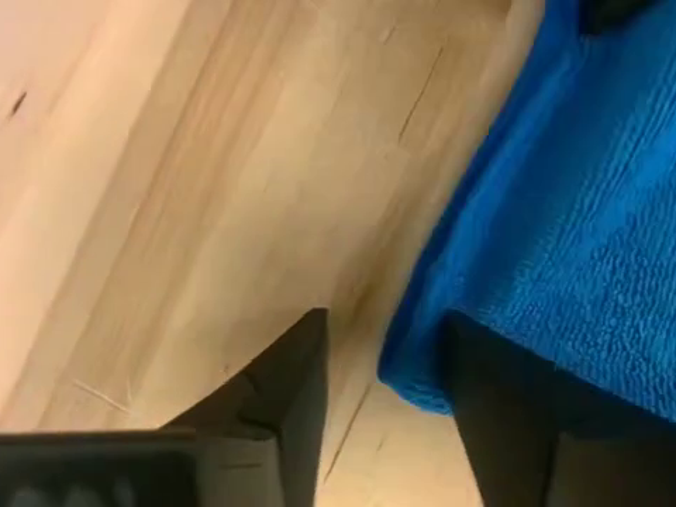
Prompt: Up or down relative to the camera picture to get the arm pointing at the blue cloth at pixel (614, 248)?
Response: up

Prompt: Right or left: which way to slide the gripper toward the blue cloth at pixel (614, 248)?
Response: right

